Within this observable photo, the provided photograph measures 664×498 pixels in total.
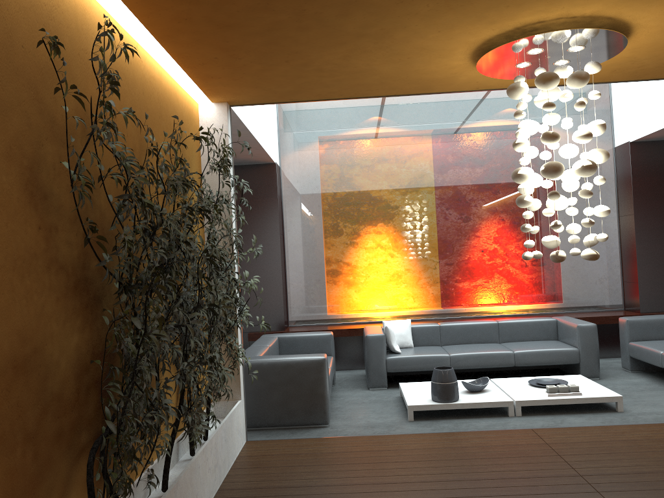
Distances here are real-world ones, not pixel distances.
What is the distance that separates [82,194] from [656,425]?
4881mm

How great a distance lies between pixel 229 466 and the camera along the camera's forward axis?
4393mm

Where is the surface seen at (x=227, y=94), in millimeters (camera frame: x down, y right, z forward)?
(-1294, -871, 4812)

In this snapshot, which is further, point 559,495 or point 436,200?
point 436,200

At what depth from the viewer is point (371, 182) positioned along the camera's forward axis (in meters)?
8.65

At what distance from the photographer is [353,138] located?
28.4ft

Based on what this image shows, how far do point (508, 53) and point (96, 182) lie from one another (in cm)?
283

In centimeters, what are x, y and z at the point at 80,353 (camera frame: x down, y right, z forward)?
(48, -116, 264)

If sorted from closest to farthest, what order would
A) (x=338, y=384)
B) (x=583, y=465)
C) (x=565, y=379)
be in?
(x=583, y=465) < (x=565, y=379) < (x=338, y=384)

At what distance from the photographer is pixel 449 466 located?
4220 millimetres

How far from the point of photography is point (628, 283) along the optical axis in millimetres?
8323

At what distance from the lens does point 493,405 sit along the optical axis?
17.9 ft

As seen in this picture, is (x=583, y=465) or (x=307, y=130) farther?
(x=307, y=130)

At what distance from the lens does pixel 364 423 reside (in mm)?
5487

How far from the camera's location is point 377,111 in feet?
28.4

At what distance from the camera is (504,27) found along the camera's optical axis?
3.69 meters

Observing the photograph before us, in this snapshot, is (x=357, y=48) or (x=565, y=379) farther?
(x=565, y=379)

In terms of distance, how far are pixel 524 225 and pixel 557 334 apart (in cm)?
400

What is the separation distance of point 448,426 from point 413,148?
4.61 metres

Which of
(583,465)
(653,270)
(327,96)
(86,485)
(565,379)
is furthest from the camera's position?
(653,270)

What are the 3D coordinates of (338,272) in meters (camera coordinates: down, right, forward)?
(0.35, 0.10, 8.64)

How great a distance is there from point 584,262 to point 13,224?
805 cm

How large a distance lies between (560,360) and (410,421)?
2.36 metres
